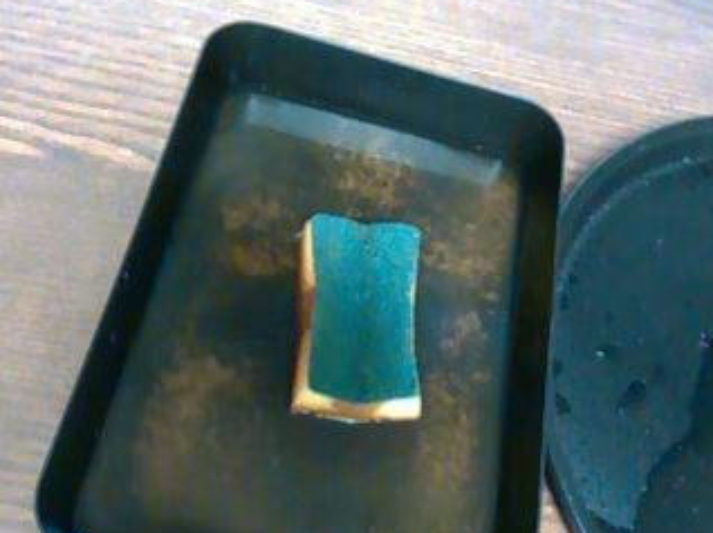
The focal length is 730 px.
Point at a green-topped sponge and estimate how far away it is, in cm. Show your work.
Position in the image: (359, 319)
Edge pixels: (356, 220), (356, 422)
Size in the image = 422 - 220 = 202 px
Actual size ≈ 9.3 cm
Distance from the camera = focal length · actual size / size in the image = 730 · 9.3 / 202 = 33.6 cm
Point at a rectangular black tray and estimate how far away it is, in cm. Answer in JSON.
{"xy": [126, 379], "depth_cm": 31.3}
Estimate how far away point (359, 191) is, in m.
0.378
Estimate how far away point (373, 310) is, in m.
0.319
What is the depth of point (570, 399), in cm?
35.6
